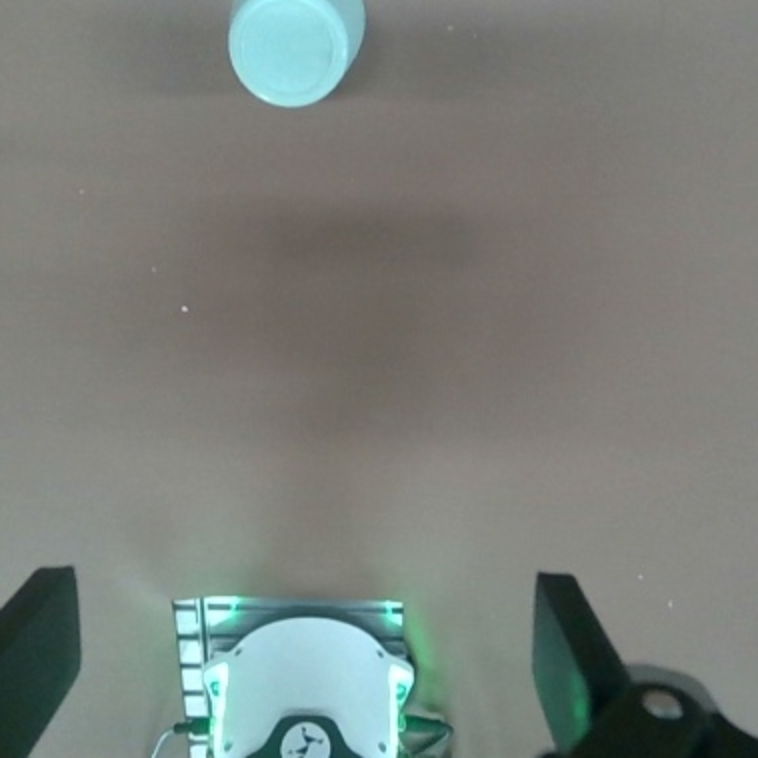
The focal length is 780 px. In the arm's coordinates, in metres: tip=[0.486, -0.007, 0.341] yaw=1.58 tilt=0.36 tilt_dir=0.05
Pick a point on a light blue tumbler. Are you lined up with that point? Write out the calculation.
Light blue tumbler: pixel (295, 37)
Spot straight below the gripper: (329, 148)
Error right in the image ~ -0.013 m
Error up in the image ~ 0.076 m
Image right, in the arm's axes = (cos(yaw), sin(yaw)) = (cos(1.58), sin(1.58)) = (-0.009, 1.000)
Image up, in the arm's axes = (-sin(yaw), cos(yaw)) = (-1.000, -0.009)
Move = error right * image right + error up * image up = -0.013 * (-0.009, 1.000) + 0.076 * (-1.000, -0.009) = (-0.076, -0.014) m
Target = tip + move = (0.486, -0.007) + (-0.076, -0.014) = (0.410, -0.021) m
Distance to move = sqrt((-0.076)**2 + (-0.014)**2) = 0.077 m
Lined up (within 0.02 m)? 0.077 >= 0.02, so no
